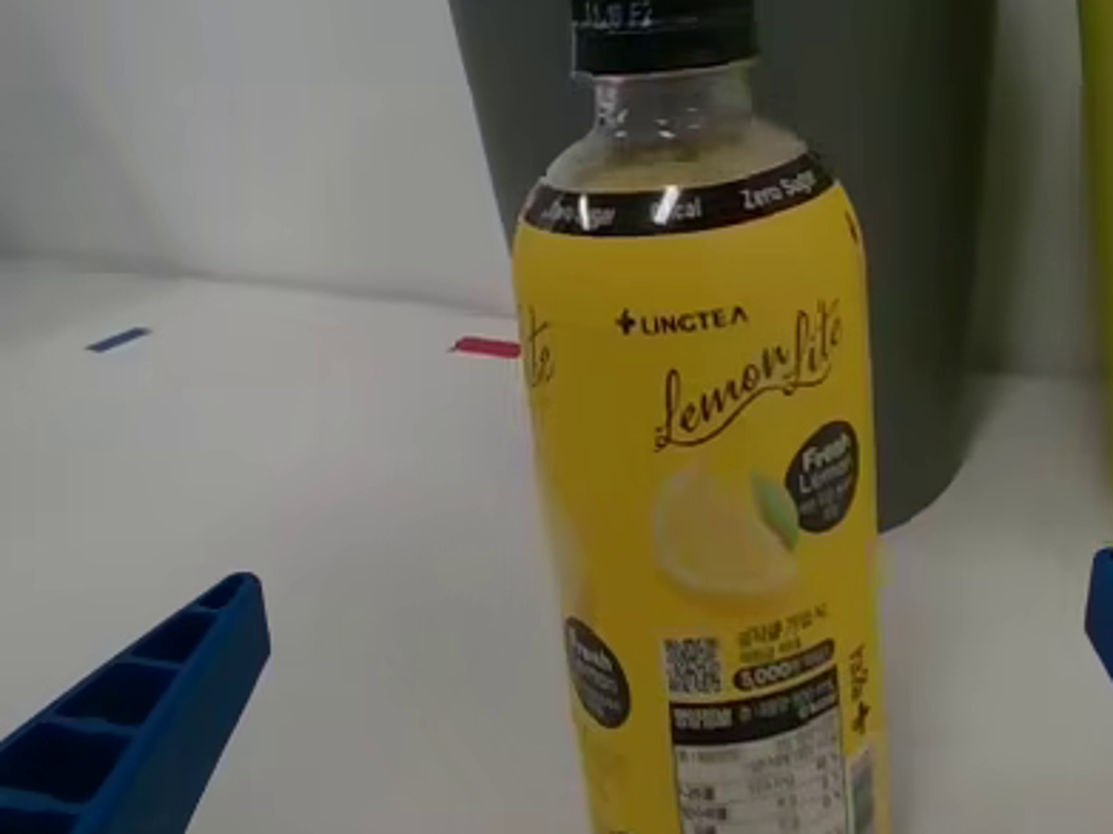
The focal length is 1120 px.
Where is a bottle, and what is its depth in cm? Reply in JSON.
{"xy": [695, 334], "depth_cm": 17.2}
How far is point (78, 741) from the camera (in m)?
0.118
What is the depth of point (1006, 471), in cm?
41.9
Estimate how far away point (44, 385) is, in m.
0.608
